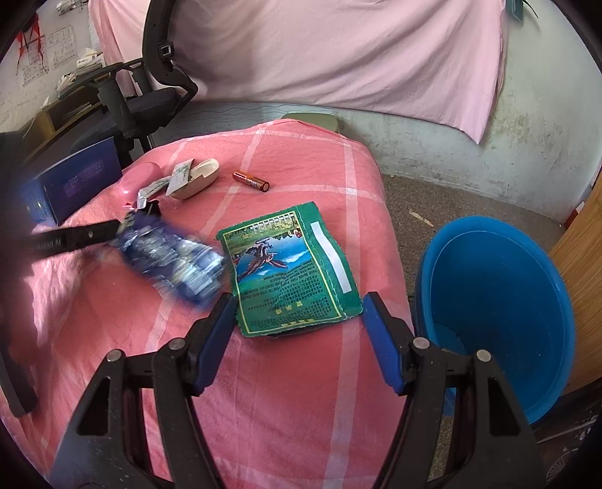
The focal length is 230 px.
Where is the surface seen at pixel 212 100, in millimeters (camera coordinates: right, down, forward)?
(-387, -642, 873)

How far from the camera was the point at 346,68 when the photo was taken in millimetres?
679

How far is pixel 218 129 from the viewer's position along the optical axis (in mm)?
1032

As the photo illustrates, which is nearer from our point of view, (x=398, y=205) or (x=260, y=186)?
(x=260, y=186)

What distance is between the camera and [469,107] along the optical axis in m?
0.631

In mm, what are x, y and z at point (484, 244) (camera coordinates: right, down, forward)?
(257, 7, 239)

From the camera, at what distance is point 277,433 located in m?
0.074

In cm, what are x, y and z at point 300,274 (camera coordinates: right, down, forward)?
(0.2, 1.9, 12.2)

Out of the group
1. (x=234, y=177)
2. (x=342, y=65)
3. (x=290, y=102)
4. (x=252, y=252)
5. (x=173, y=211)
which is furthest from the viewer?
(x=290, y=102)

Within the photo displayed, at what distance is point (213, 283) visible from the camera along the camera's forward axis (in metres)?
0.117

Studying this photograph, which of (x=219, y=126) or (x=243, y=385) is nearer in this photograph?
(x=243, y=385)

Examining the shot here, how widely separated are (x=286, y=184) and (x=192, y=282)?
0.117 m

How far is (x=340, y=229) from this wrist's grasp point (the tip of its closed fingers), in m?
0.058

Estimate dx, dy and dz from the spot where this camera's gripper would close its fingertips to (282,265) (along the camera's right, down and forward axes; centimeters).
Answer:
(-0.9, -2.2, -0.3)

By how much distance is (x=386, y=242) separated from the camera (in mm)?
156

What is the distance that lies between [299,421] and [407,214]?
94.3 centimetres

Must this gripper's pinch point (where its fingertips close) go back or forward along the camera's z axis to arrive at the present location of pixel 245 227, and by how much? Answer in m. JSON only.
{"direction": "forward", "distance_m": 0.019}

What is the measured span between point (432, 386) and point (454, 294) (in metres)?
0.353

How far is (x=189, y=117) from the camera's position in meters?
0.986

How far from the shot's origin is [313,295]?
0.377ft

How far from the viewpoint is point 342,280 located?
0.119 meters

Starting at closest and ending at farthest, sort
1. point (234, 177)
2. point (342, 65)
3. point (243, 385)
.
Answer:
point (243, 385) → point (234, 177) → point (342, 65)

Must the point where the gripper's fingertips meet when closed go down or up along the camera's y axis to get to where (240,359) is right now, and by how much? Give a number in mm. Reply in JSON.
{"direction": "down", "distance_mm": 21}

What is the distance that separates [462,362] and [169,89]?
1.151 meters

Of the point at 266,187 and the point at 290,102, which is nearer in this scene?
the point at 266,187

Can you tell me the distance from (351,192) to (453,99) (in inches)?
36.31

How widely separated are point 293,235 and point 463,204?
3.800 feet
